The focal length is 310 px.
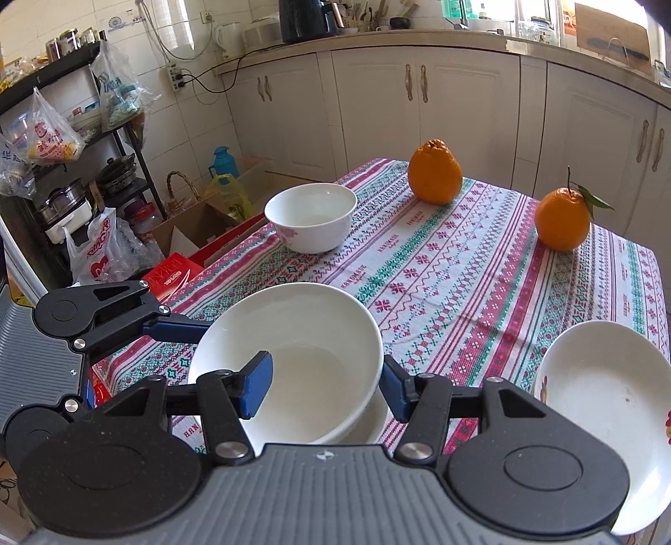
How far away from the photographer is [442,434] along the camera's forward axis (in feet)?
0.203

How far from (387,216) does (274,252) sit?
6.31 inches

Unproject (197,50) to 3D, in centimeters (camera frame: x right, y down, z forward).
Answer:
(-71.0, -131.6, 123.1)

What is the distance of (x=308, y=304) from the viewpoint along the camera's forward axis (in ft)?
0.579

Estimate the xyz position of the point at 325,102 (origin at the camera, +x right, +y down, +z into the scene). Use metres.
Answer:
(-0.004, -0.805, 1.180)

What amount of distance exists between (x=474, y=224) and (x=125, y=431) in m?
0.424

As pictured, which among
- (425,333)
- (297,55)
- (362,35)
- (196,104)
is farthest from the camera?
(196,104)

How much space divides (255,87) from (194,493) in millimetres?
1732

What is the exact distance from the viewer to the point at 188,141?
1.480 m

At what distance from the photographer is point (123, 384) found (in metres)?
0.264

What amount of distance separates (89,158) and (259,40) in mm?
1046

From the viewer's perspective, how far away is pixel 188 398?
0.088 m

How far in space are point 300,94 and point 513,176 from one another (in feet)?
3.209

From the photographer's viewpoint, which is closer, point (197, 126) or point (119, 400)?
point (119, 400)

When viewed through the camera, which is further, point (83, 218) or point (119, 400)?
point (83, 218)

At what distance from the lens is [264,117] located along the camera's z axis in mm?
1465

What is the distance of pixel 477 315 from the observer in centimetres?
27.1

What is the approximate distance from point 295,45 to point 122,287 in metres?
1.339

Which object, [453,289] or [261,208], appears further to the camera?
[261,208]

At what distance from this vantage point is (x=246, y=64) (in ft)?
4.077

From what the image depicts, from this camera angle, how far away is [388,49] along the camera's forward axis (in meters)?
0.844

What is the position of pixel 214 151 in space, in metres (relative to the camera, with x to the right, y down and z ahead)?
(-0.660, -0.804, 1.624)

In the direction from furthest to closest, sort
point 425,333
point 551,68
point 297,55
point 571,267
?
point 297,55, point 551,68, point 571,267, point 425,333
